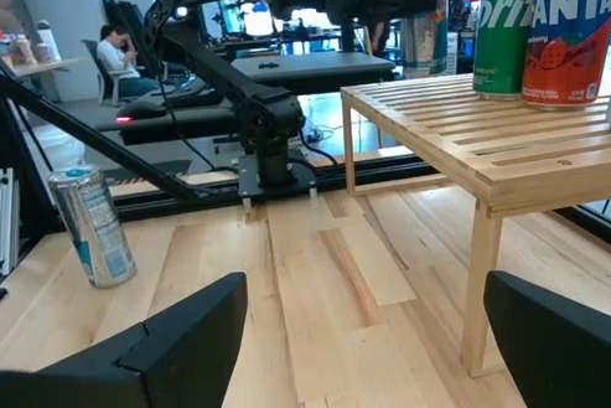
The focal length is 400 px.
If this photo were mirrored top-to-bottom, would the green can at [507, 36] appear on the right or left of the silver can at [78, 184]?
right
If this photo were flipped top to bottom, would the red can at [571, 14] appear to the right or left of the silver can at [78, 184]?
right
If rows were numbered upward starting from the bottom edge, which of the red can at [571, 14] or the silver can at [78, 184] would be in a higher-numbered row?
the red can
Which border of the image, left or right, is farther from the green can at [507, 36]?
left
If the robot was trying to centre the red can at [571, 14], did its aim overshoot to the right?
no
